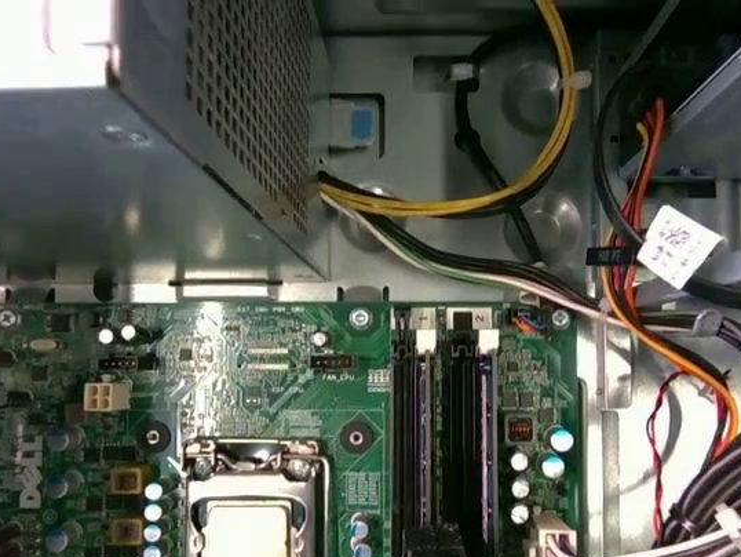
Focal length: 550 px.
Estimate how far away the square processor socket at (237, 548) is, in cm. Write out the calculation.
Actual size ≈ 3.1 cm
Edge pixels: (204, 548), (291, 548)
Apparent size = 291 − 204 = 87 px
Distance = focal length × actual size / apparent size = 550 × 3.1 / 87 = 19.6 cm
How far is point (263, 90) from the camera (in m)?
0.12
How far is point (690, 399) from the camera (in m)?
0.21
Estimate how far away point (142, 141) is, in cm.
7.6
